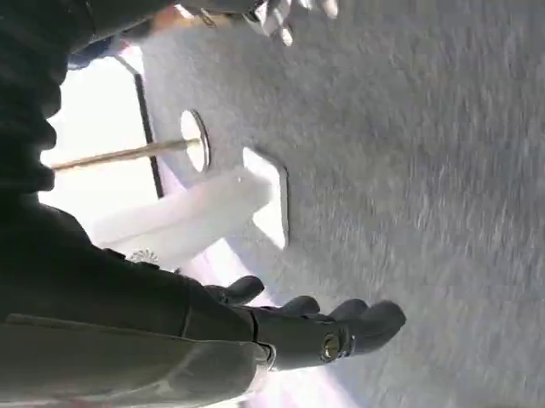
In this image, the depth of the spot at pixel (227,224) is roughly 1.28 meters.
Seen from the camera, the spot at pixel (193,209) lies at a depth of 1.23 meters.
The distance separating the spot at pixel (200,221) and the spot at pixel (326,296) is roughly 0.48 meters.
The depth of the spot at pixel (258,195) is 1.31 meters.
